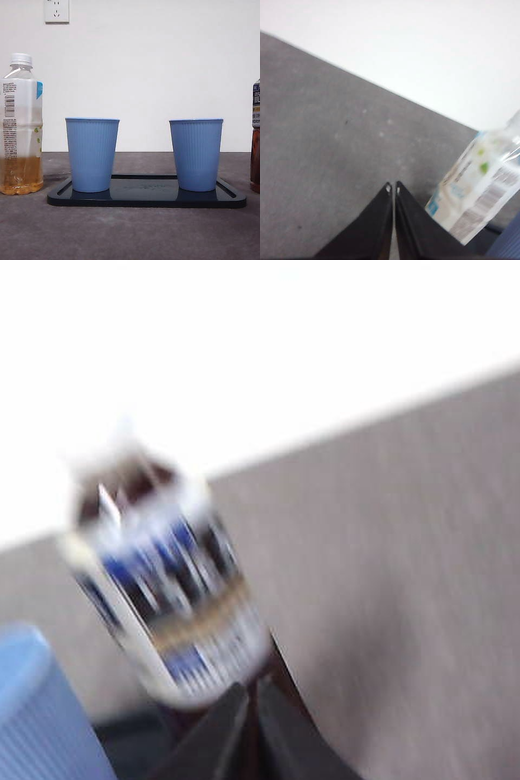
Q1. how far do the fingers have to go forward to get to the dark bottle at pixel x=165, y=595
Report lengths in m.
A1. 0.083 metres.

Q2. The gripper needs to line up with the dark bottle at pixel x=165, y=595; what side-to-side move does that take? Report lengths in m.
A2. Left 0.031 metres.

